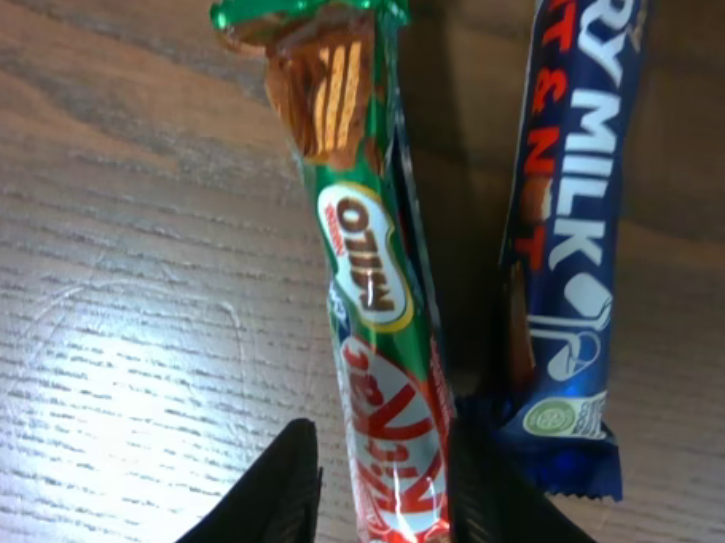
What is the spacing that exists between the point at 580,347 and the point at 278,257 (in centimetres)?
6.9

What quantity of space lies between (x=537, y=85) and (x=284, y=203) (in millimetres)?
60

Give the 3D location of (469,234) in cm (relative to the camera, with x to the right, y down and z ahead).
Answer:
(2.5, -0.9, 12.2)

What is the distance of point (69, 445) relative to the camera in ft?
0.426

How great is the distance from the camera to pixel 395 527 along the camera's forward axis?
0.333ft

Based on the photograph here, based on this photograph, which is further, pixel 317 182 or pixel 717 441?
pixel 717 441

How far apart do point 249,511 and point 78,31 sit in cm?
11.1

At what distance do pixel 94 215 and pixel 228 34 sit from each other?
0.055m

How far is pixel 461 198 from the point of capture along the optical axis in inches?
4.75

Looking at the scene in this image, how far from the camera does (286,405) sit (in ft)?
0.420

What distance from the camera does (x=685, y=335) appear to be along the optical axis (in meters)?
0.124

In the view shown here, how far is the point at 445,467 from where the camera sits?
3.88 inches

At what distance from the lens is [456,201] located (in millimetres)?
121

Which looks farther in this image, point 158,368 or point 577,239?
point 158,368

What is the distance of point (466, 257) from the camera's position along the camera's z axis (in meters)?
0.122

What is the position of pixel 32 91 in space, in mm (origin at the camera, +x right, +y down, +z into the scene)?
(-75, -41, 119)

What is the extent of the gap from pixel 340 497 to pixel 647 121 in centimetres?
11.8

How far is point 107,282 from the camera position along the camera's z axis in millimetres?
124

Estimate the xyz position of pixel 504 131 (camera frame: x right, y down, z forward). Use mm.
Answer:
(33, -33, 119)

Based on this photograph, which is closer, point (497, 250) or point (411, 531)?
point (411, 531)
